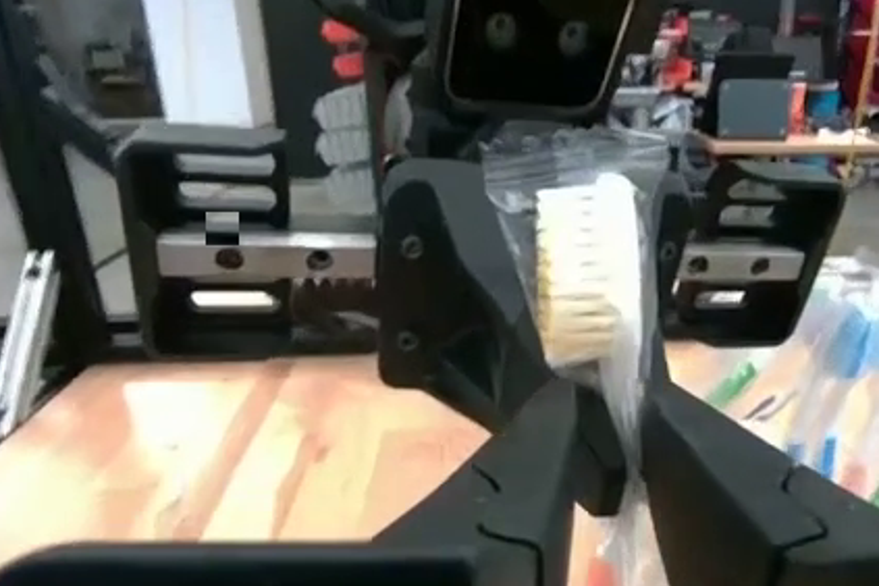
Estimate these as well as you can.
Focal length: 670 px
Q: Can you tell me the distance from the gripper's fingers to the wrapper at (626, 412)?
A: 4 millimetres
